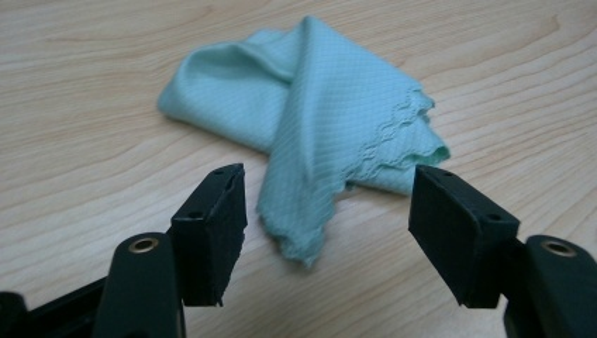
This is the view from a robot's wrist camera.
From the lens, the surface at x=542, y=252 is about 2.4 in away.
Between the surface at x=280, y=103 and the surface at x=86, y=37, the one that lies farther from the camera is the surface at x=86, y=37.
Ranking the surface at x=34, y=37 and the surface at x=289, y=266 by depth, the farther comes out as the surface at x=34, y=37.
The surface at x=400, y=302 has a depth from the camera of 4.6 in.
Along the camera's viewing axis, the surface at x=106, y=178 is 5.4 in out.
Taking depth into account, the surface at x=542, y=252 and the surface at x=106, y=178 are 6.1 in apart.
